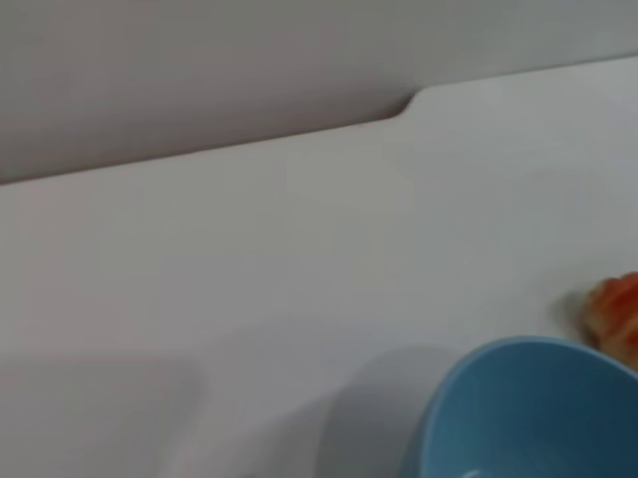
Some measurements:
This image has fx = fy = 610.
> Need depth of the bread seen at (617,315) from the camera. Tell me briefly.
Somewhere near 0.336 metres.
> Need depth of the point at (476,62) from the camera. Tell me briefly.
Somewhere near 0.477 metres.
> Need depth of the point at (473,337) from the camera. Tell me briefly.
Somewhere near 0.337 metres.
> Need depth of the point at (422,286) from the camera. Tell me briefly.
Somewhere near 0.348 metres.
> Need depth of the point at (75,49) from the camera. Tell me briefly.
Somewhere near 0.284 metres.
